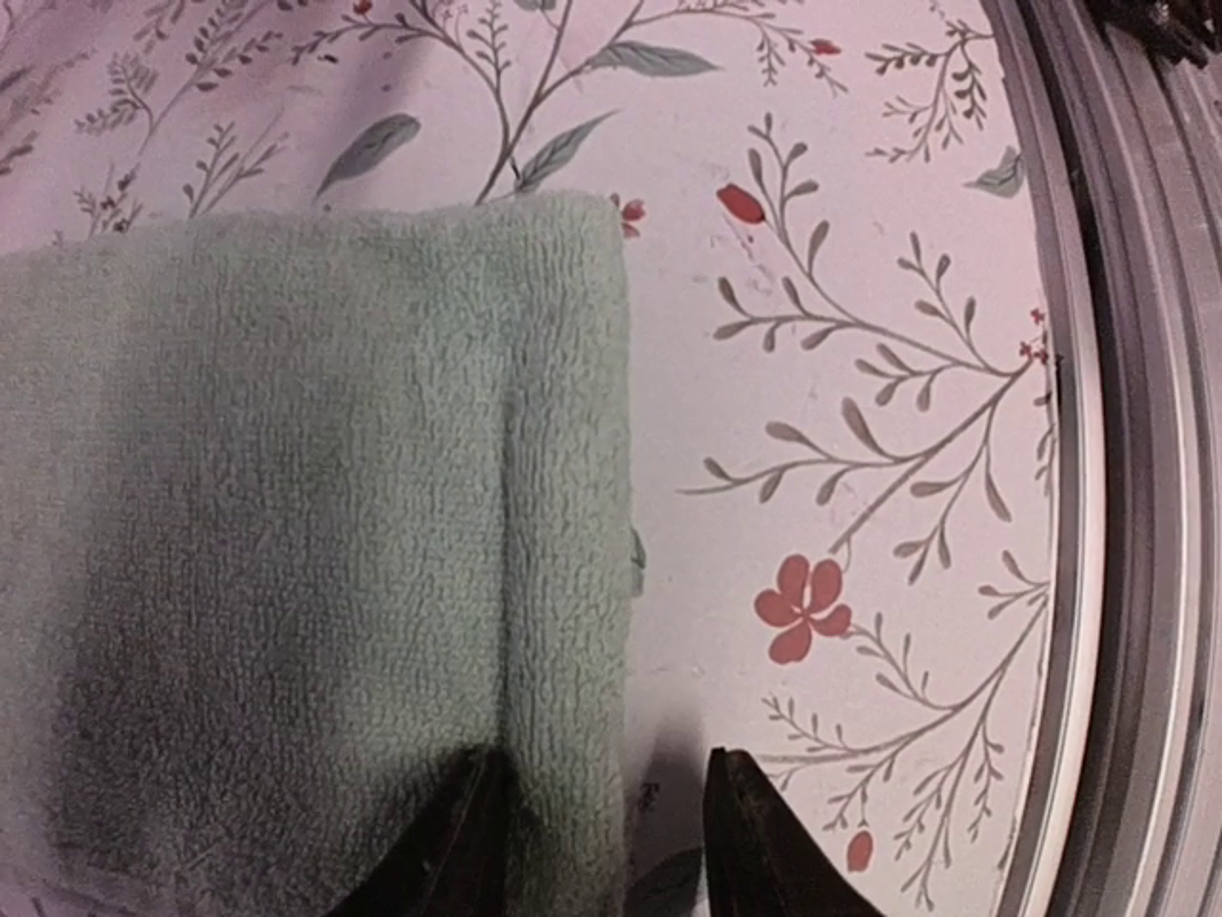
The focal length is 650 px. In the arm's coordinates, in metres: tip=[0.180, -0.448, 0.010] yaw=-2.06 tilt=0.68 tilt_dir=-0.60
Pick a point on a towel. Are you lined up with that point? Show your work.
Towel: at (316, 526)
Where the gripper would land if lowered straight down: (607, 778)
Gap right in the picture ~ -0.045 m
Gap up in the picture ~ 0.038 m
Picture right, in the arm's axes = (cos(yaw), sin(yaw)) = (cos(-2.06), sin(-2.06)) = (-0.470, -0.883)
Picture up, in the arm's axes = (-sin(yaw), cos(yaw)) = (0.883, -0.470)
Move = gap right * picture right + gap up * picture up = -0.045 * (-0.470, -0.883) + 0.038 * (0.883, -0.470) = (0.055, 0.022) m
New position = tip + move = (0.180, -0.448) + (0.055, 0.022) = (0.235, -0.426) m
Length of the move = sqrt(0.055**2 + 0.022**2) = 0.059 m
Lined up (within 0.02 m)? 0.059 >= 0.02, so no
